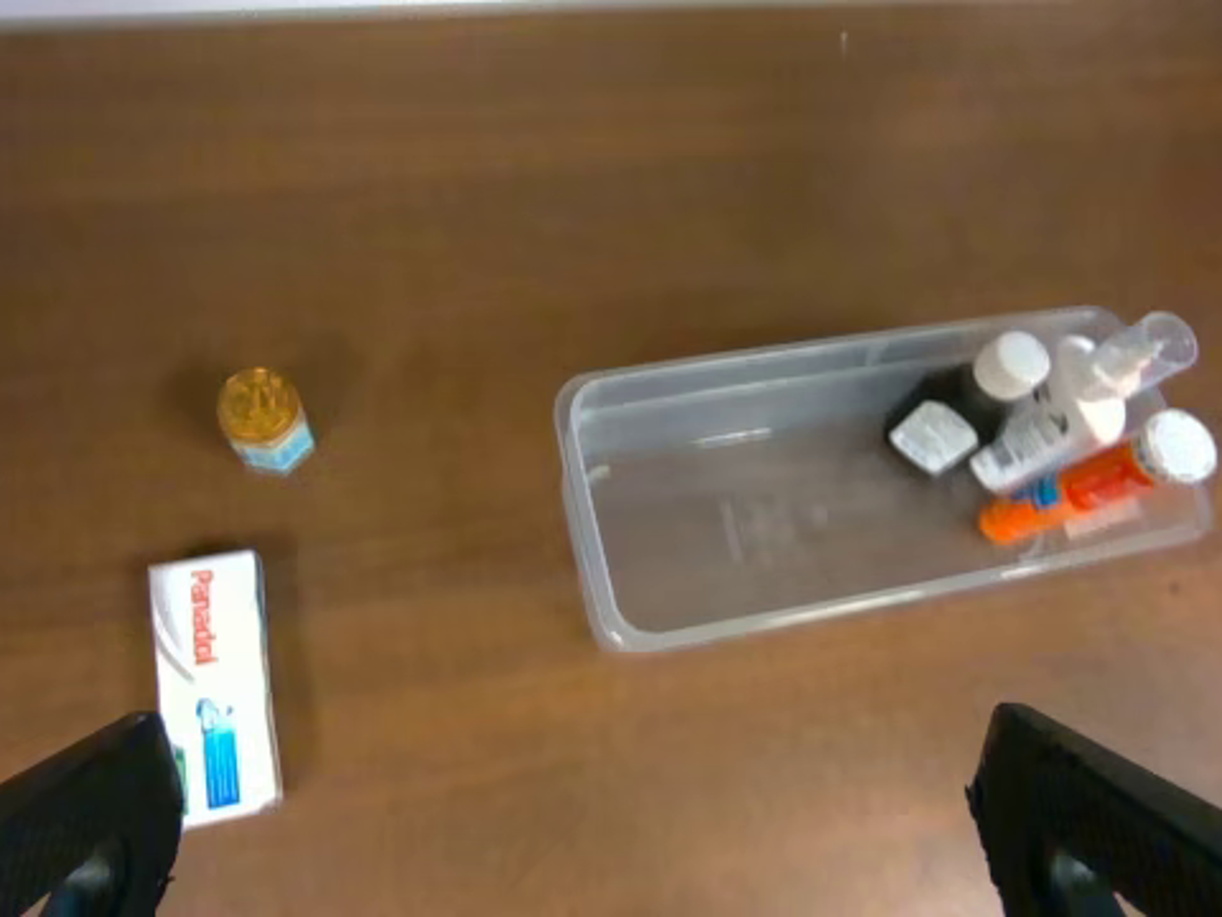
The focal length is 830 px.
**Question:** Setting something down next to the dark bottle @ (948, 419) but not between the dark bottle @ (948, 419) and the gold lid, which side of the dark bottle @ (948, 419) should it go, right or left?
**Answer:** right

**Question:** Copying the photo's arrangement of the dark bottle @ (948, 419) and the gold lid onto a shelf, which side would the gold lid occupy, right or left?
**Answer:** left

